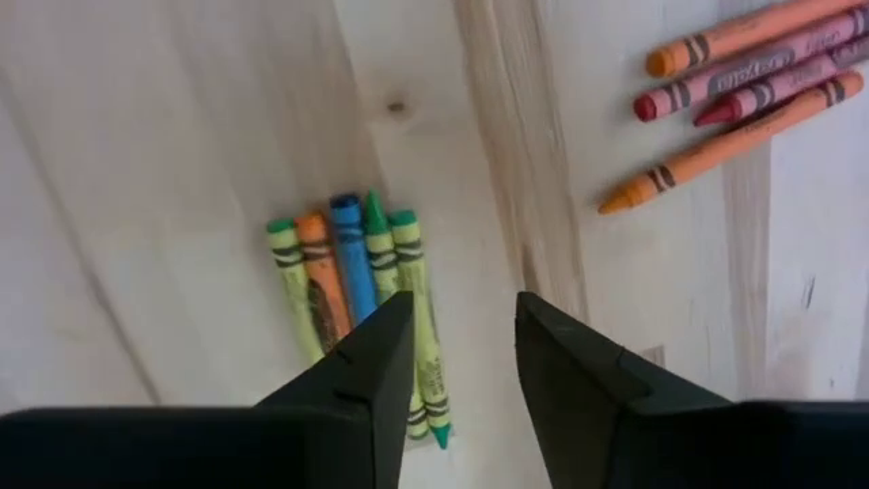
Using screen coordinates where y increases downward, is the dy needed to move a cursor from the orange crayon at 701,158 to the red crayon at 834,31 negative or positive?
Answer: negative
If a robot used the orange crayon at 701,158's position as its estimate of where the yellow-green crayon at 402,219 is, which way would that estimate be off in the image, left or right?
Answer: right
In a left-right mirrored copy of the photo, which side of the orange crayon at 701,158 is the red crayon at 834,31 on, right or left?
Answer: left
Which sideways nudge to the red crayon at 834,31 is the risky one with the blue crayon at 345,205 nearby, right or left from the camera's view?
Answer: left
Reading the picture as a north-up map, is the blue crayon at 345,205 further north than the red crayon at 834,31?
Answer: no
